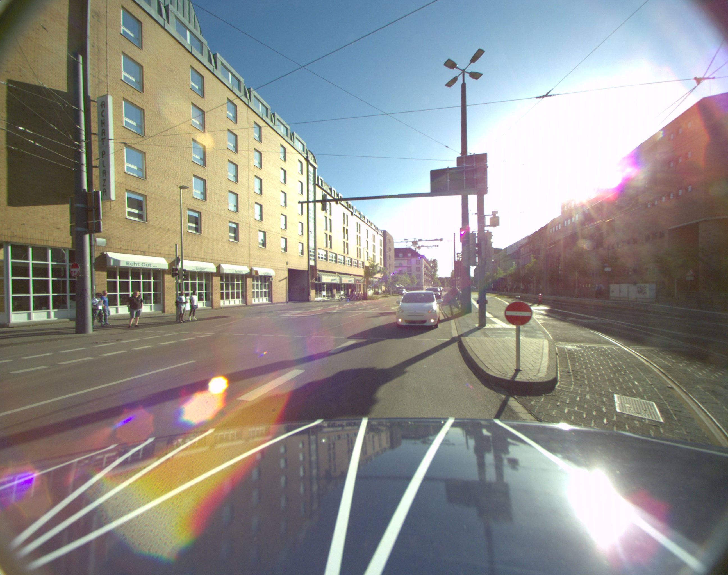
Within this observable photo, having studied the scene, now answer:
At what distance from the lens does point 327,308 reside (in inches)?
985

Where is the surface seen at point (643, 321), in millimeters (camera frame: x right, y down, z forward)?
(12224, 1365, 11218)

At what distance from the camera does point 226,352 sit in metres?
7.46

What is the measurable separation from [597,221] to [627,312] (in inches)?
1819

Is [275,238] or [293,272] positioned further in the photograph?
[293,272]

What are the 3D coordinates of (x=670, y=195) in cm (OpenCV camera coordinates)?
(3738, -1161, 3131)

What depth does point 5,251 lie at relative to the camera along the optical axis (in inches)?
499

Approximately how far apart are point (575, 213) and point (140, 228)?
71161 mm

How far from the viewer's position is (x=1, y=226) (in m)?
11.2

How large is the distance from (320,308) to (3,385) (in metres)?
19.8

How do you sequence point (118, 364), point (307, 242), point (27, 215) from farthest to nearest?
point (307, 242)
point (27, 215)
point (118, 364)

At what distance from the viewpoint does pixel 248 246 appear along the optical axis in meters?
25.0

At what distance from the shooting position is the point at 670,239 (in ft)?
103

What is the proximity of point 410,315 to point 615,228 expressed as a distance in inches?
2081

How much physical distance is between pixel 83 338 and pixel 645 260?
55.9 meters

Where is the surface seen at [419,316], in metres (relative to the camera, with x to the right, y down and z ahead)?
(2.17, 1.05, 10.24)

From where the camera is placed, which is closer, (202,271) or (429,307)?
(429,307)

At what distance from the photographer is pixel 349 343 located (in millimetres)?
8146

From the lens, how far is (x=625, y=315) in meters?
13.6

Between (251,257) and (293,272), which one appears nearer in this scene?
(251,257)

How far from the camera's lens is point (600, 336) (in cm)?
807

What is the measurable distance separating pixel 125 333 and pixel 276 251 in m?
18.7

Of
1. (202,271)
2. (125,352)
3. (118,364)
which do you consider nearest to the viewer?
(118,364)
